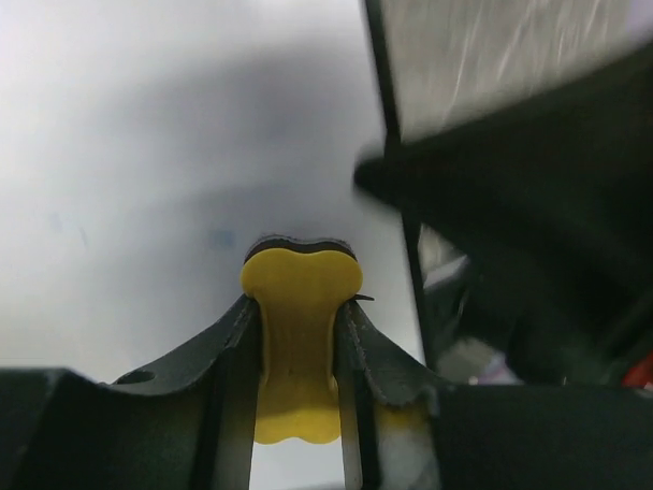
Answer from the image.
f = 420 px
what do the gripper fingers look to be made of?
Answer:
They look like dark plastic or rubber, though it's hard to be certain.
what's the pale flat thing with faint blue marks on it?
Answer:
looks like a whiteboard or white tabletop
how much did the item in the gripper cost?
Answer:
can't tell from a photo
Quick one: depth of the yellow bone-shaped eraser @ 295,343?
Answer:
0.13 meters.
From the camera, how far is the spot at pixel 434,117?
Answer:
0.31 meters.
